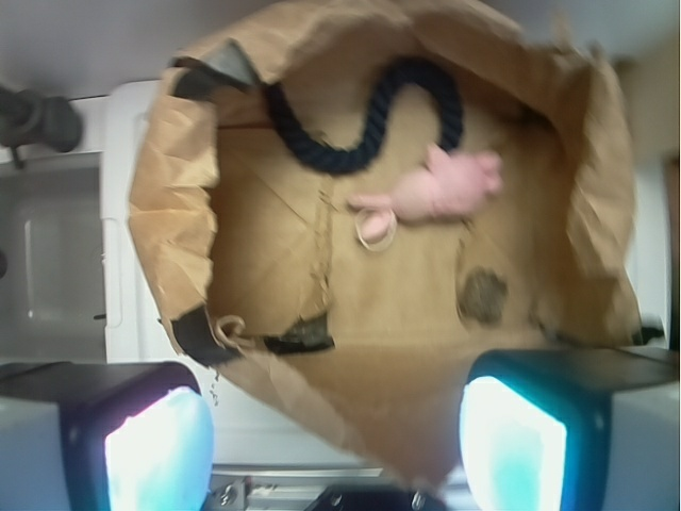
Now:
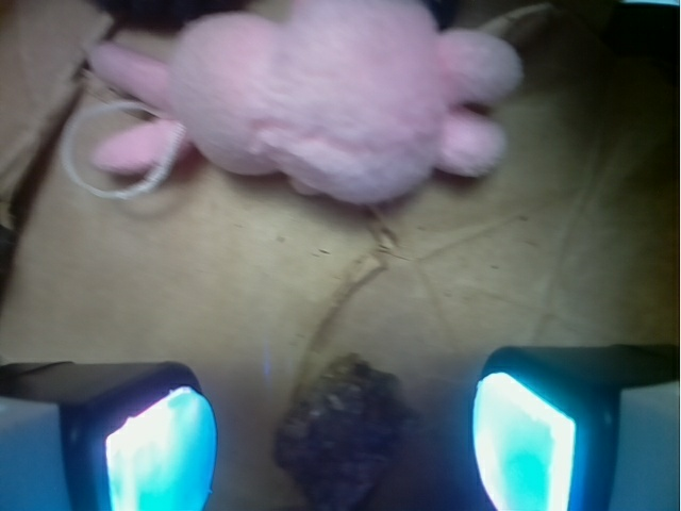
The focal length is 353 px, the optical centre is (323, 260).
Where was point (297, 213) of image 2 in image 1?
[433, 226]
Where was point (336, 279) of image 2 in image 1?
[457, 245]
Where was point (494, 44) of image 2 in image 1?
[492, 154]
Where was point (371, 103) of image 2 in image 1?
[470, 187]
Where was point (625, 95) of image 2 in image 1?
[536, 140]
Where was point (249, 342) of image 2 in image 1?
[434, 281]
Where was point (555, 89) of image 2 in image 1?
[510, 148]
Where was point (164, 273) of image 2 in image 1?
[392, 267]
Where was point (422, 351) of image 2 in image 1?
[498, 260]
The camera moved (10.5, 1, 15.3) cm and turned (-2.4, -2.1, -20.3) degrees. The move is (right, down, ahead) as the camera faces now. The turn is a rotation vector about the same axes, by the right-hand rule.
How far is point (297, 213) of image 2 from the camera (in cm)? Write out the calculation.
Same point in image 1: (433, 226)
Lens distortion: small
Without the rotation = (433, 226) rotated by (2.4, 2.1, 20.3) degrees = (455, 254)
Disparity in x = 455 - 297 = 158 px
Pixels from centre = 455 - 323 = 132 px
Depth = (focal length * move right - pixels from centre * move ahead) / disparity = (353 * 10.5 - 132 * 15.3) / 158 = (3706.5 - 2019.6) / 158 = 1686.9 / 158 = 10.7 cm
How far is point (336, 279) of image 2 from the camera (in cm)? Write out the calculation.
Same point in image 1: (457, 245)
Lens distortion: small
Without the rotation = (457, 245) rotated by (2.4, 2.1, 20.3) degrees = (471, 281)
Disparity in x = 471 - 336 = 135 px
Pixels from centre = 471 - 323 = 148 px
Depth = (focal length * move right - pixels from centre * move ahead) / disparity = (353 * 10.5 - 148 * 15.3) / 135 = (3706.5 - 2264.4) / 135 = 1442.1 / 135 = 10.7 cm
